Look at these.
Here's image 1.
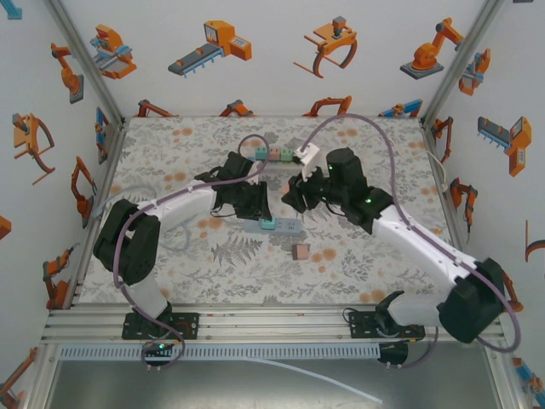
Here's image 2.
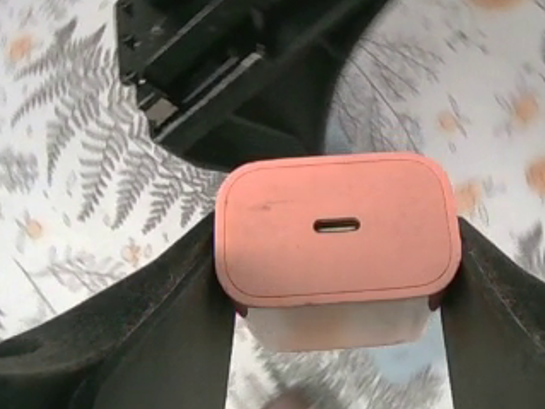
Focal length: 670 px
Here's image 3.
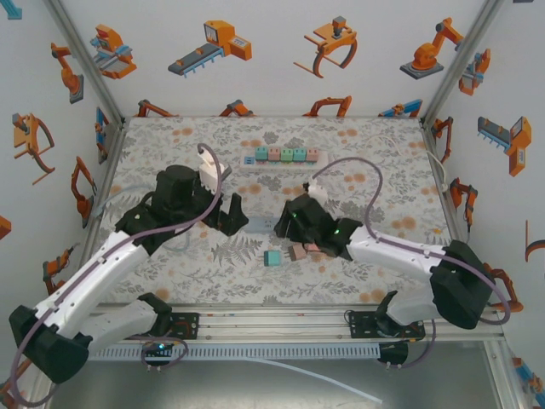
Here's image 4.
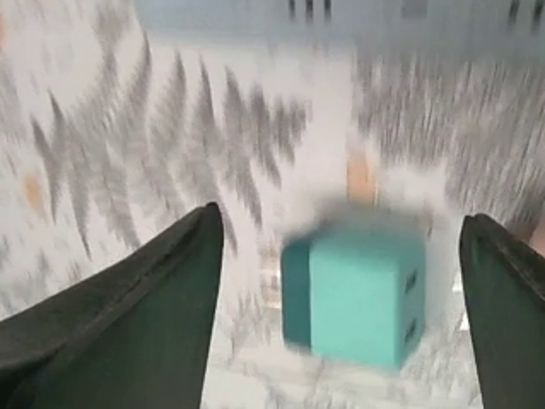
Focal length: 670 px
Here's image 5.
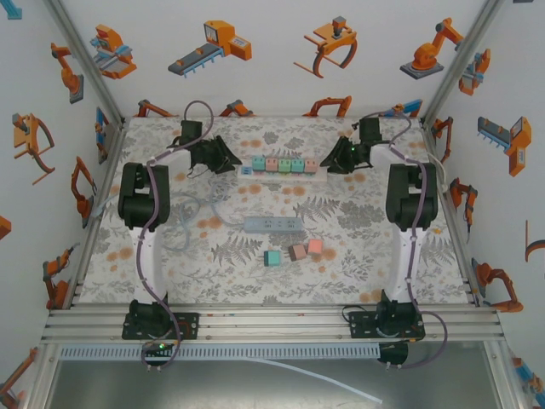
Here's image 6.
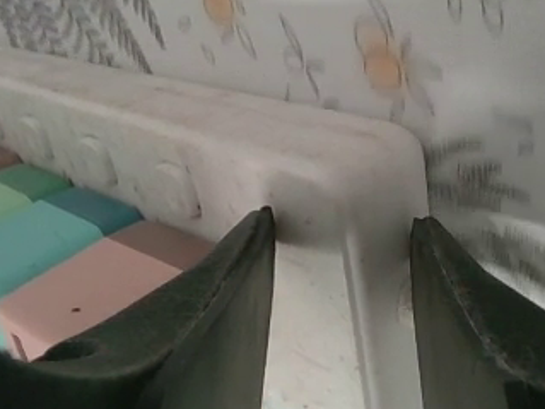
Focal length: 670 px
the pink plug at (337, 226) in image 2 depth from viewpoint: 4.6 inches
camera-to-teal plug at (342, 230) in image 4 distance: 9.8 inches
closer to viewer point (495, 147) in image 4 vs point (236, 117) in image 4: point (495, 147) in image 4
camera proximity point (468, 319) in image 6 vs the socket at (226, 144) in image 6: point (468, 319) in image 6
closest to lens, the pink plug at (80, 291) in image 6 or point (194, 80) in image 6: the pink plug at (80, 291) in image 6
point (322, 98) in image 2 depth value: 9.5 inches
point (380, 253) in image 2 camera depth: 4.4 inches
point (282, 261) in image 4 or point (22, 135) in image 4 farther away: point (22, 135) in image 4
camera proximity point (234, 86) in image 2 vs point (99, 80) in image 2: point (234, 86) in image 2
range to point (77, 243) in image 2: 15.1 inches
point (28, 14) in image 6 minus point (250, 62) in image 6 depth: 3.7 inches
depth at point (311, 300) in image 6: 6.1 inches
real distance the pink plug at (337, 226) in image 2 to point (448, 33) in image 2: 10.8 inches
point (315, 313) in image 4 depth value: 9.2 inches
